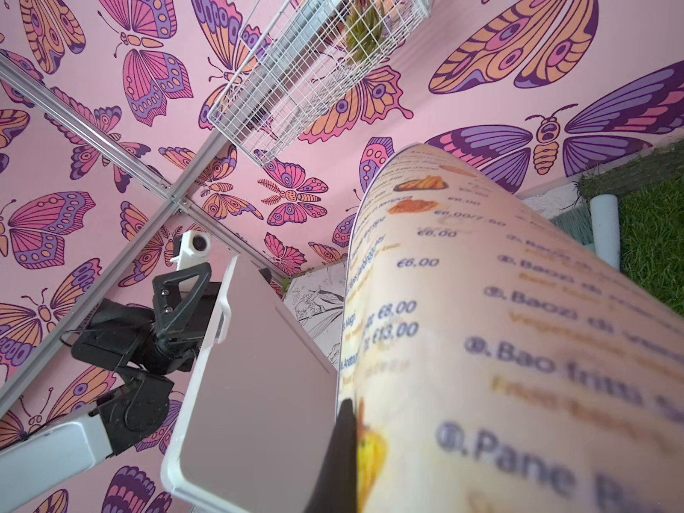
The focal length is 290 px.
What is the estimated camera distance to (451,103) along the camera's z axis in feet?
1.425

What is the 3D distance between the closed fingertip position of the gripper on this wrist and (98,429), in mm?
383

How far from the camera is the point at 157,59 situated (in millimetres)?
533

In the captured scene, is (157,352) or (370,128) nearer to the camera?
(157,352)

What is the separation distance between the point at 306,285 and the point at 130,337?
19.55 inches

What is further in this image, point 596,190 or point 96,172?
point 96,172

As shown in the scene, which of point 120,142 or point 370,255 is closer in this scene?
point 370,255

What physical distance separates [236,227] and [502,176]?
0.704 meters

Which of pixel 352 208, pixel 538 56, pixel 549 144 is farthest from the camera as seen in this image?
pixel 352 208

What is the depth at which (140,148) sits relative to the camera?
0.726 metres

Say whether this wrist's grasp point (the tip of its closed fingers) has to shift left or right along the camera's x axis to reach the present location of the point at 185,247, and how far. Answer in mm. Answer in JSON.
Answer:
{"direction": "left", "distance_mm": 215}

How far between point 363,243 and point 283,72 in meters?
0.421

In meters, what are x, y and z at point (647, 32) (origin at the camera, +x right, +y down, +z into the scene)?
(0.354, -0.241, 0.312)

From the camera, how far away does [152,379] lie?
0.369m

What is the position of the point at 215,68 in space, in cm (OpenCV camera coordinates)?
(-22.0, -30.7, 51.0)

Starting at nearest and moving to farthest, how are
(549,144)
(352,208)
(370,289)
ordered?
(370,289) < (549,144) < (352,208)

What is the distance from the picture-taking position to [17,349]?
58.1 centimetres

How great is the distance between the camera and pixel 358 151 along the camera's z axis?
1.802 ft

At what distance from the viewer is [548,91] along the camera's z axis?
38.4 cm

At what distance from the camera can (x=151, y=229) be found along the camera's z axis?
29.73 inches

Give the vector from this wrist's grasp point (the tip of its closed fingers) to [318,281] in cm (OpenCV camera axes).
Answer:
(-6.8, 1.4, 70.5)

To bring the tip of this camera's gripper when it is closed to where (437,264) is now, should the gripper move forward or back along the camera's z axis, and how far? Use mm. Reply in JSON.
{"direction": "back", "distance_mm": 18}

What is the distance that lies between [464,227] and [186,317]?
34.8 cm

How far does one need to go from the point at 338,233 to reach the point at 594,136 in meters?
0.523

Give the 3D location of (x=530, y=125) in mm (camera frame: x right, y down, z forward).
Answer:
(286, -186, 420)

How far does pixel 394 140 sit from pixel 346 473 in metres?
0.511

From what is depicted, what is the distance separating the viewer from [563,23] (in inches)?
13.02
